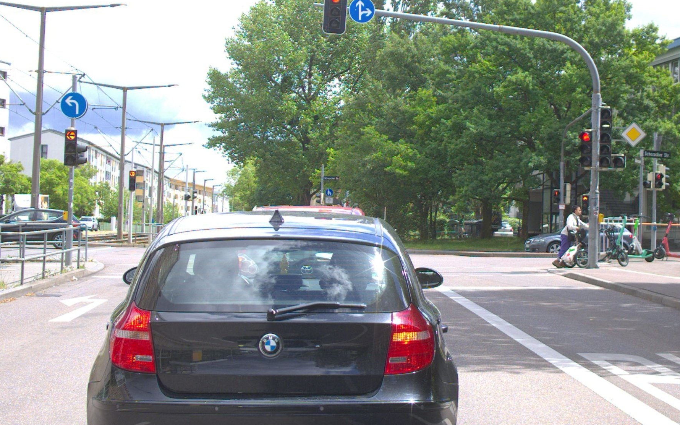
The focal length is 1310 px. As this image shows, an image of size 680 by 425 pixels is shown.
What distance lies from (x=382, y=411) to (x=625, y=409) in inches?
179

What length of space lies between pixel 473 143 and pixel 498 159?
4.80 ft

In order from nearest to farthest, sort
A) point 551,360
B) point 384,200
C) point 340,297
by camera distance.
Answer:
point 340,297 → point 551,360 → point 384,200

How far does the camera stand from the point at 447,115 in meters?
65.5

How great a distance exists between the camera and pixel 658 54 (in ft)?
187

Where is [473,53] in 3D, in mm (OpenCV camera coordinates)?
(6316, -7441, 61763)

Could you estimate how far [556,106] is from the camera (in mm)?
56975

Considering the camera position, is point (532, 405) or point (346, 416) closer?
point (346, 416)

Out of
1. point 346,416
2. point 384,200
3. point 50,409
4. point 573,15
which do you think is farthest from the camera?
point 384,200

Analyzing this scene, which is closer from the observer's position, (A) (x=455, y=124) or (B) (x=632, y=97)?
(B) (x=632, y=97)

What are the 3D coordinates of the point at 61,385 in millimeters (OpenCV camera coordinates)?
(-2234, 1374, 10506)

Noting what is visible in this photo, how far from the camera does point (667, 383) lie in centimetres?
1121

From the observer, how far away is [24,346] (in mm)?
13202

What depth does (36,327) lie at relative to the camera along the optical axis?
15.4 metres

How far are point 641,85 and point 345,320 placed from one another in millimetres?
57131

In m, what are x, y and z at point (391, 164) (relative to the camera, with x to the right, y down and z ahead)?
(2.65, -2.46, 67.43)

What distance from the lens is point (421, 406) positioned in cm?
555

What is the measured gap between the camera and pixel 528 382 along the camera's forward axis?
11114mm

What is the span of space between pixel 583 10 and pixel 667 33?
394 cm

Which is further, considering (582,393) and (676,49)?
(676,49)

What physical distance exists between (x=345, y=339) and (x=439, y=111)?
6086cm

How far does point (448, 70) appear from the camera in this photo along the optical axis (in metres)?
60.6

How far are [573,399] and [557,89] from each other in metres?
49.4
